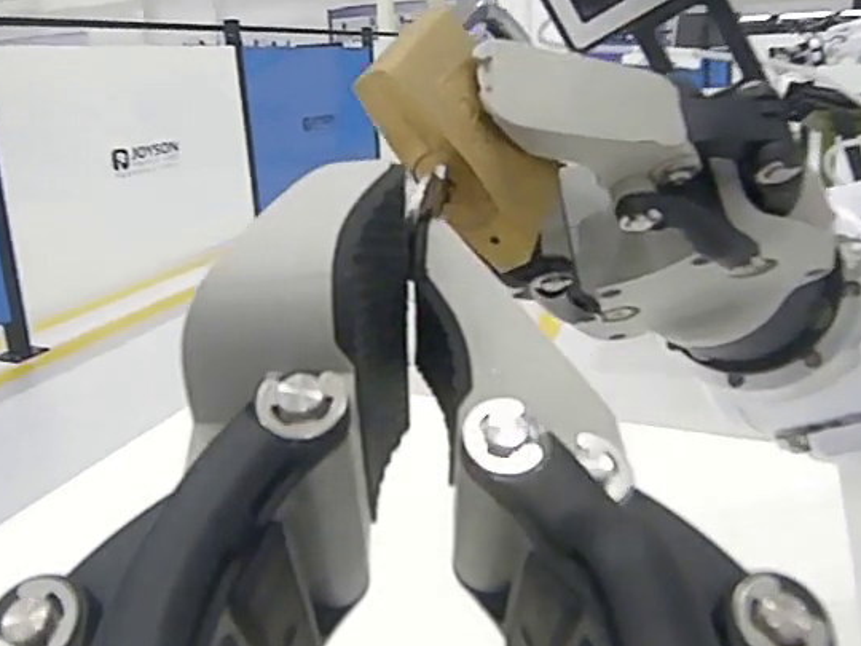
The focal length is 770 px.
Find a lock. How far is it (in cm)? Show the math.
Pixel: (444, 126)
Endpoints: (396, 38), (537, 253)
Size in pixels = √((537 - 396)² + (253 - 38)²) = 257 px
Actual size ≈ 4.9 cm
Depth = focal length · actual size / size in pixels = 770 · 4.9 / 257 = 14.7 cm
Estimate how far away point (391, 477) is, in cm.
63.7
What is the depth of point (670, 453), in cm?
64.6
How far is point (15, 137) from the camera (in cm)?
256.5
